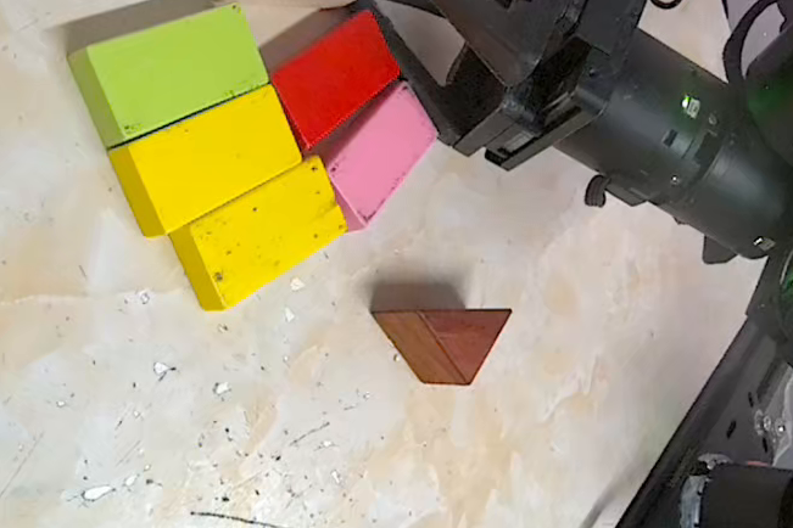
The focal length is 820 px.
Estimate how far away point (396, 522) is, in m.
0.34
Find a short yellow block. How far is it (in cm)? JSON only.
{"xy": [250, 239], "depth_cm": 28.5}
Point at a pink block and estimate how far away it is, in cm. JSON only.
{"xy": [372, 158], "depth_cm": 33.1}
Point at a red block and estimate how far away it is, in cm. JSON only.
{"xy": [339, 72], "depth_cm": 32.4}
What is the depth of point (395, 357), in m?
0.35
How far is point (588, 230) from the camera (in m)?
0.47
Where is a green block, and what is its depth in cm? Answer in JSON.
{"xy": [152, 77], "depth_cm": 26.5}
